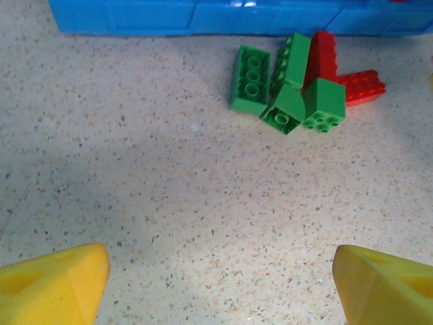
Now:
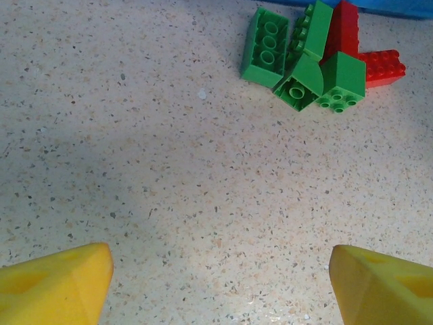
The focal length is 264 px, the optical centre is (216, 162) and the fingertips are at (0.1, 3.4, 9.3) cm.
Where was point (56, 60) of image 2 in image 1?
[64, 109]
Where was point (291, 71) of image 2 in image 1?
[273, 100]
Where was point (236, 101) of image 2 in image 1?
[226, 131]
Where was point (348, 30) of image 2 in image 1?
[325, 57]
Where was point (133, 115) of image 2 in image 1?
[133, 152]
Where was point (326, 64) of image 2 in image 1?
[307, 90]
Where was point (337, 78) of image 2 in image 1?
[318, 102]
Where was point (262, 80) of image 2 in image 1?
[249, 109]
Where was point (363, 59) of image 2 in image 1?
[342, 82]
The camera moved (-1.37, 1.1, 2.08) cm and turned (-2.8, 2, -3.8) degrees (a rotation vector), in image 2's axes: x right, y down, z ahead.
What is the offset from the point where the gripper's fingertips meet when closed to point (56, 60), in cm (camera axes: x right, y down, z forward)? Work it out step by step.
Match in image 1: (64, 109)
Lens distortion: small
Without the rotation = (64, 109) rotated by (2.8, -2, 3.8) degrees = (54, 84)
Shift in y = 84 - 60 = 24 px
Pixels from centre = 84 - 162 = -78 px
Depth = (focal length * move down - pixels from centre * move ahead) / shift = (264 * 1.1 - (-78) * 2.08) / 24 = (290.4 - (-162.24)) / 24 = 452.64 / 24 = 18.9 cm
Right of the camera = (x - centre x) * depth / focal length = (56 - 216) * 18.9 / 264 = -11.5 cm
Down from the camera = (y - centre y) * depth / focal length = (60 - 162) * 18.9 / 264 = -7.3 cm
Offset = (right, down, depth) - fingertips = (-11.5, -7.3, 18.9) - (0.1, 3.4, 9.3) = (-11.6, -10.7, 9.6) cm
Between the fingers? no
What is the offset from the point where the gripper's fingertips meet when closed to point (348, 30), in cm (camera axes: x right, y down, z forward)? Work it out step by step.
Match in image 1: (325, 57)
Lens distortion: small
Without the rotation = (325, 57) rotated by (2.8, -2, 3.8) degrees = (324, 51)
Shift in x = 324 - 348 = -24 px
Pixels from centre = 324 - 216 = 108 px
Depth = (focal length * move right - pixels from centre * move ahead) / shift = (264 * (-1.37) - 108 * 2.08) / (-24) = (-361.68 - 224.64) / (-24) = -586.32 / (-24) = 24.4 cm
Right of the camera: about 12.3 cm
Down from the camera: about -12.3 cm
Offset = (right, down, depth) - fingertips = (12.3, -12.3, 24.4) - (0.1, 3.4, 9.3) = (12.2, -15.7, 15.1) cm
Between the fingers? no
